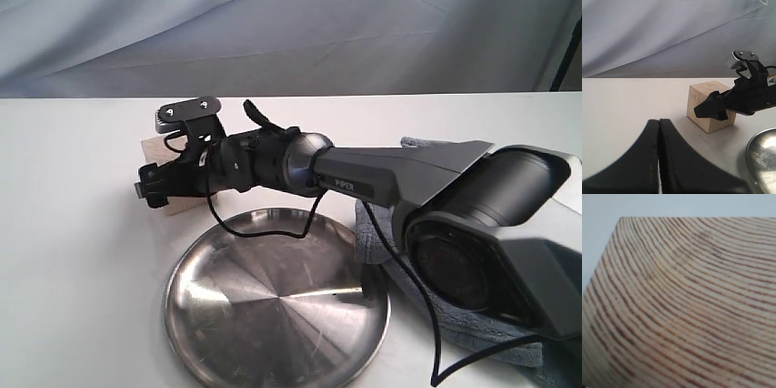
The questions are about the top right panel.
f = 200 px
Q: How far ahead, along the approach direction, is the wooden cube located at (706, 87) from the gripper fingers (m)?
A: Still 0.307 meters.
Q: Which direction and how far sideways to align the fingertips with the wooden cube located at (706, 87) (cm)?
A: 10.5 centimeters to the right, approximately.
